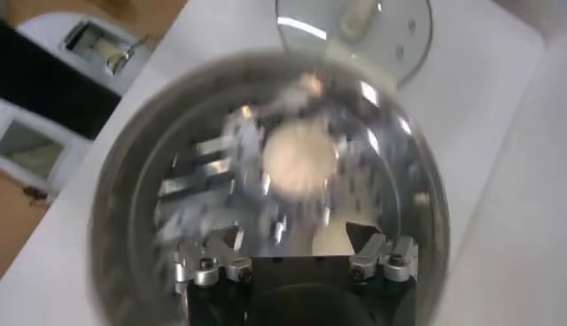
1. Can you see whether point <114, 185> or the baozi at pixel <299, 158> is farther from the camera? Return JSON.
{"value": "baozi at pixel <299, 158>"}
